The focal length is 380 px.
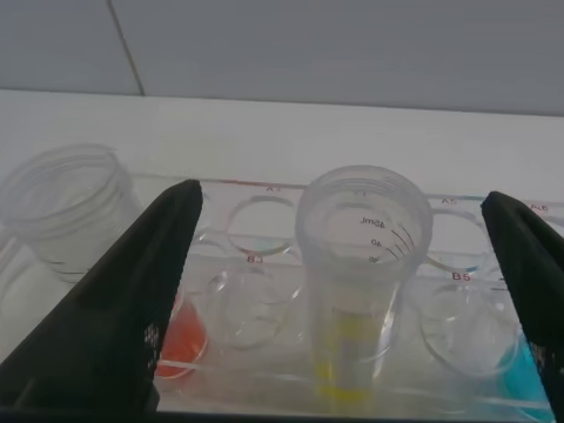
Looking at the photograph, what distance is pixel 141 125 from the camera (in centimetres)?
34.0

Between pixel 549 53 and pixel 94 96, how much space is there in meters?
0.392

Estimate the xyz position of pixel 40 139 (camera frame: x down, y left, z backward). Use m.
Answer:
(-0.062, 0.205, -0.340)

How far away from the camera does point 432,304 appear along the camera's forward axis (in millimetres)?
188

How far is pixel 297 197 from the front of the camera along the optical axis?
0.862 feet

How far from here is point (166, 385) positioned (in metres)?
0.181

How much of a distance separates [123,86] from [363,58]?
0.221 m

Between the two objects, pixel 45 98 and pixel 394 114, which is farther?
pixel 45 98

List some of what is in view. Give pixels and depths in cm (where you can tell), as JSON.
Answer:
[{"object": "orange-red tube", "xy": [178, 341], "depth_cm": 14.9}, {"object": "clear tube rack", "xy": [254, 201]}]

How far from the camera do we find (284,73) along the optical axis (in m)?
0.325

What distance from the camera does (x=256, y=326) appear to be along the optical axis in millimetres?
186

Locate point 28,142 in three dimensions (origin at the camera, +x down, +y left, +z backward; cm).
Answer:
(-5.8, 21.4, -33.8)

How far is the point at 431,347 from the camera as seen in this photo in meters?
0.170

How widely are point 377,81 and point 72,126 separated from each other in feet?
0.879

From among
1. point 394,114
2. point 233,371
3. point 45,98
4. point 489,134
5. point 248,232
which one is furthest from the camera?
point 45,98

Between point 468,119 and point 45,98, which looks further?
point 45,98

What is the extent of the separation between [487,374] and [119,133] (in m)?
0.319

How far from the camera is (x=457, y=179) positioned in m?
0.263
